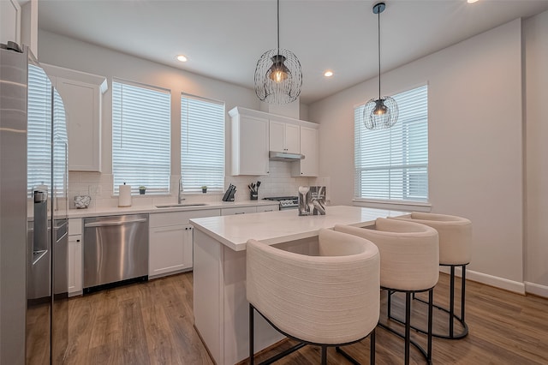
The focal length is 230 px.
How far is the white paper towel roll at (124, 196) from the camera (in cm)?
302.0
